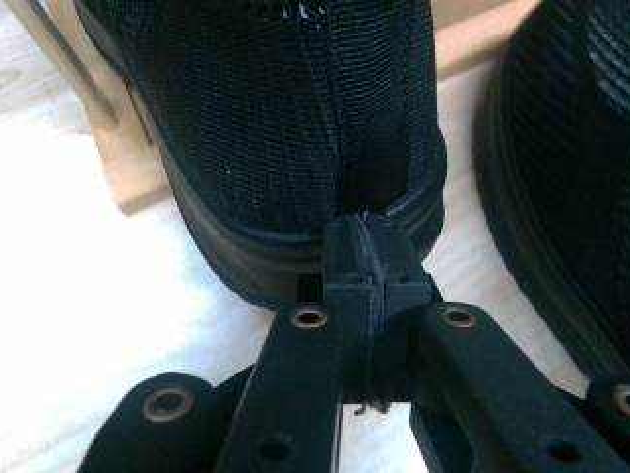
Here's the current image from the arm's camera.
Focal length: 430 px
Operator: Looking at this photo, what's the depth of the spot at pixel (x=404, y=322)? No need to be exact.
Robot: 0.08 meters.
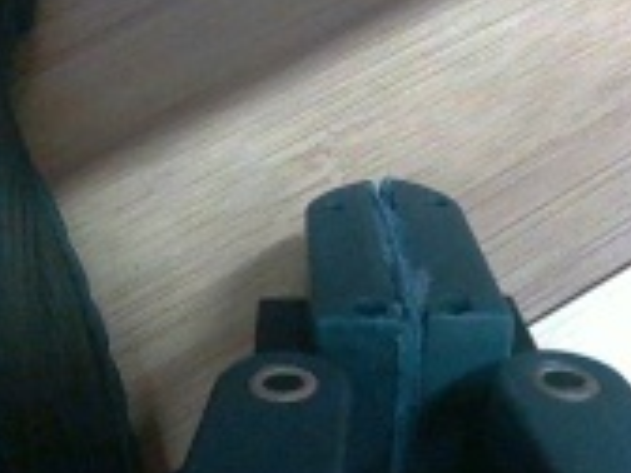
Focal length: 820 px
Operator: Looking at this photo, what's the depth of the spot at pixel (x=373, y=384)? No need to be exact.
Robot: 0.08 meters.
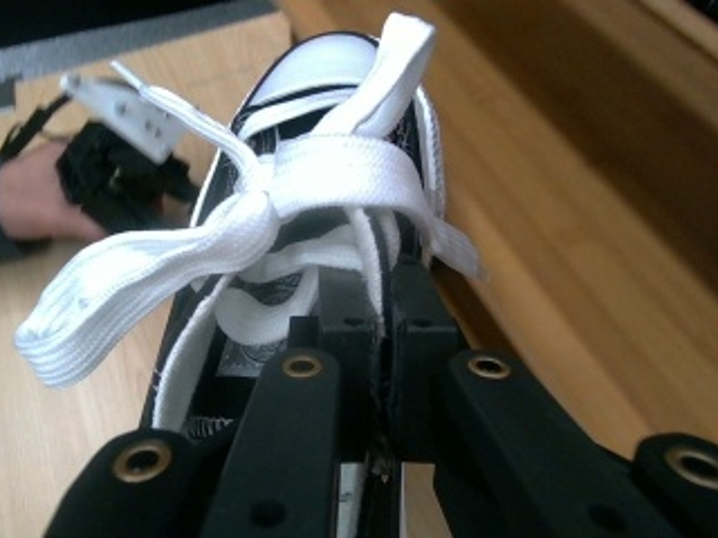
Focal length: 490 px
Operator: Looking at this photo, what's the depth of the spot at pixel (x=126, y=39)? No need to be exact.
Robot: 1.28 meters.
